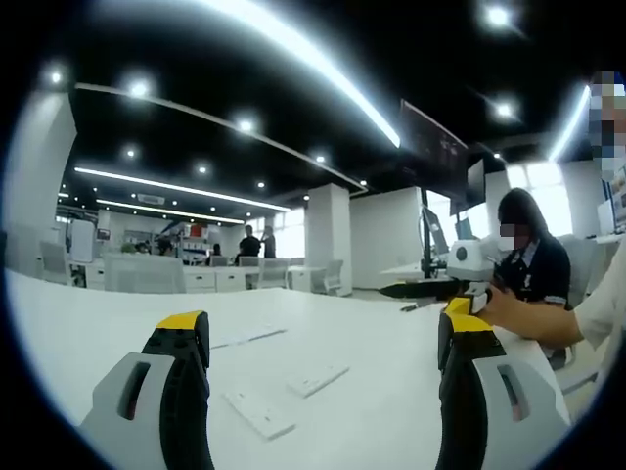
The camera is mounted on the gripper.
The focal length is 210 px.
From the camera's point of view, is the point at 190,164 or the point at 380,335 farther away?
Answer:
point at 190,164
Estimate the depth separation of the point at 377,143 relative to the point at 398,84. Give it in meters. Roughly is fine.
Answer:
1.3
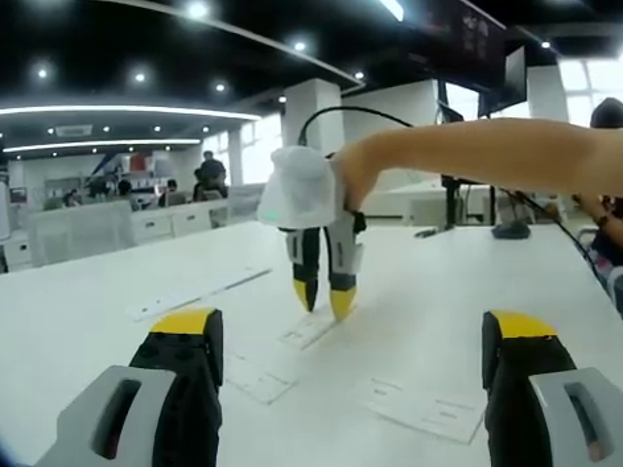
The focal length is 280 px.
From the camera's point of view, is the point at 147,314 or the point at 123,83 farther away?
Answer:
point at 123,83
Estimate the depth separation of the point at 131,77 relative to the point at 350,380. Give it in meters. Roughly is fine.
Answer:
2.9
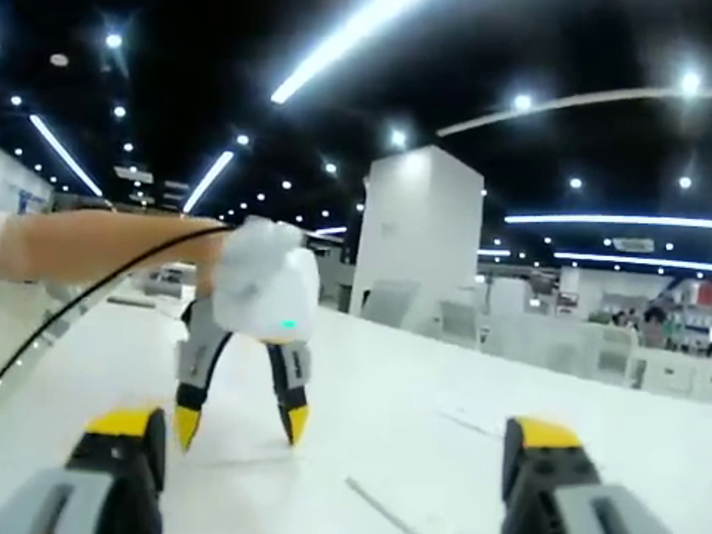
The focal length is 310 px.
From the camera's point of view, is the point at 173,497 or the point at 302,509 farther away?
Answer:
point at 302,509
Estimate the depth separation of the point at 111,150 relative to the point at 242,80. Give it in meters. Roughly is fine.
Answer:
1.1
